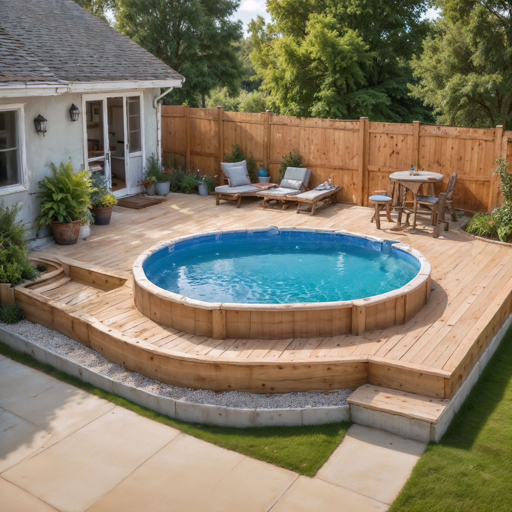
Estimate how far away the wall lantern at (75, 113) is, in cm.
1116.4
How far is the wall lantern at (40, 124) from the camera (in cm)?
1022.7
